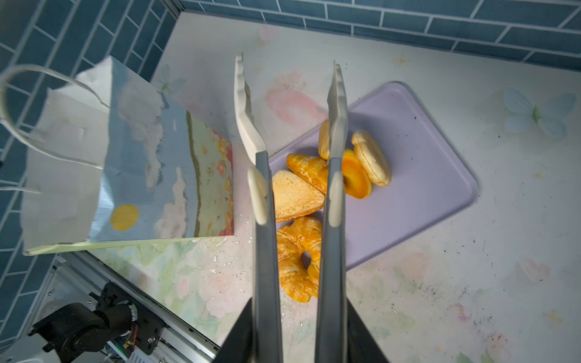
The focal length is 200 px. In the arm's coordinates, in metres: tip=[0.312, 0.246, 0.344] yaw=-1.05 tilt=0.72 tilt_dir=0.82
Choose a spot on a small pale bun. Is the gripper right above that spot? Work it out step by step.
Small pale bun: at (372, 159)
Going straight down, the gripper lands at: (293, 307)
Gap right in the image ≈ 0.071 m
Gap up in the image ≈ 0.142 m
Image right, in the arm's axes = (cos(yaw), sin(yaw)) = (cos(-1.05), sin(-1.05)) = (0.498, -0.867)
Image up, in the arm's axes = (-sin(yaw), cos(yaw)) = (0.867, 0.498)
Move = gap right × image right + gap up × image up = 0.071 × (0.498, -0.867) + 0.142 × (0.867, 0.498) = (0.158, 0.009) m
Goal = tip + move = (0.312, 0.246) + (0.158, 0.009) = (0.470, 0.255) m
Length of the move = √(0.158² + 0.009²) = 0.158 m
Lined up (within 0.02 m)? 0.158 ≥ 0.02, so no
